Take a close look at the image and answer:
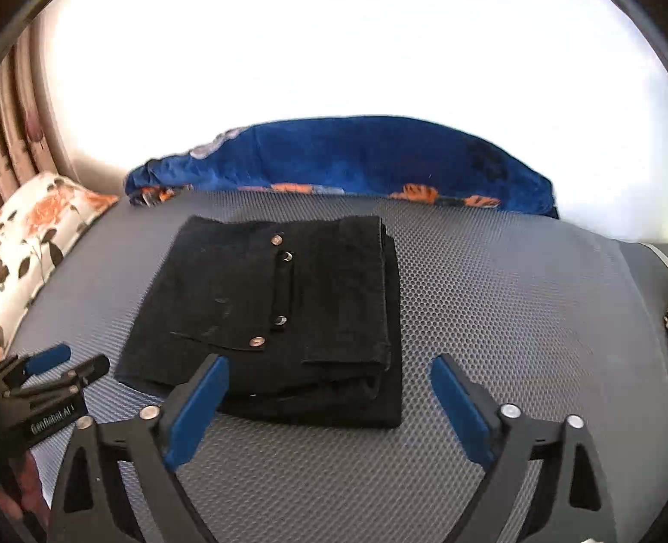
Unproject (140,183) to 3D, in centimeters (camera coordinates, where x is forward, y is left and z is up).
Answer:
(42.4, 39.8, 18.8)

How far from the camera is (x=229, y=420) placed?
176mm

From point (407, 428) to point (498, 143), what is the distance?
0.436 meters

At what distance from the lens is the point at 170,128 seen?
433mm

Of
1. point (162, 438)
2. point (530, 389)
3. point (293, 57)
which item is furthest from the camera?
point (293, 57)

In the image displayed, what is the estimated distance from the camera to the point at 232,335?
18.3 cm

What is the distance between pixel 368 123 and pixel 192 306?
1.043ft

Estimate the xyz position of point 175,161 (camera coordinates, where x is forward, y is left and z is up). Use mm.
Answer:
(400, 290, 207)

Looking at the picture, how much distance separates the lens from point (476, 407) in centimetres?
7.1

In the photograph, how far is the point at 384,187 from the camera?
0.358m

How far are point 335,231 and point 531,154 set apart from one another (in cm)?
40.0

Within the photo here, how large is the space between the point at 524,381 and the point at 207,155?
0.509 metres

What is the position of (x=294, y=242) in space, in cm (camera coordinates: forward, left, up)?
(23.1, 3.4, 2.5)

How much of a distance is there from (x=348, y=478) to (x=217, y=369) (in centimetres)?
12.8

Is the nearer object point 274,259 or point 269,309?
point 269,309

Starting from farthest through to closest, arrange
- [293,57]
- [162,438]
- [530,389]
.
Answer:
[293,57], [530,389], [162,438]

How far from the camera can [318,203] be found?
0.380m

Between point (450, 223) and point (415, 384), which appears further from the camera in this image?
point (450, 223)

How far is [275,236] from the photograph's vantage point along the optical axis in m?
0.241

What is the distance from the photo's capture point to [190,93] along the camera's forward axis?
0.376 m

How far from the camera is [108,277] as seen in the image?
1.015ft

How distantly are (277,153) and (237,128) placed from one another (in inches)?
3.80

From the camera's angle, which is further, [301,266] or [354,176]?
[354,176]
